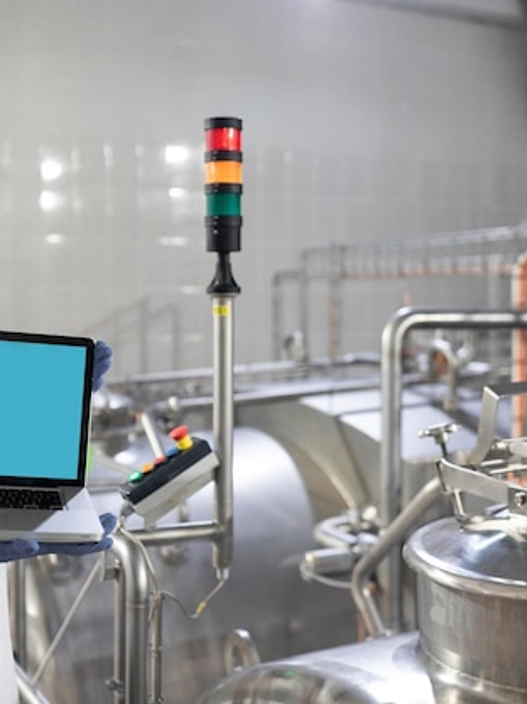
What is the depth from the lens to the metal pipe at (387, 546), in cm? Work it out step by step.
Edge pixels: (433, 478), (375, 637)
Real span across the line of sight: about 32.7 cm
Span in pixels = sqrt((433 - 375)^2 + (637 - 478)^2) = 169 px
Focal length: about 910 px
Distance = focal length * real span / span in pixels = 910 * 32.7 / 169 = 176.1 cm
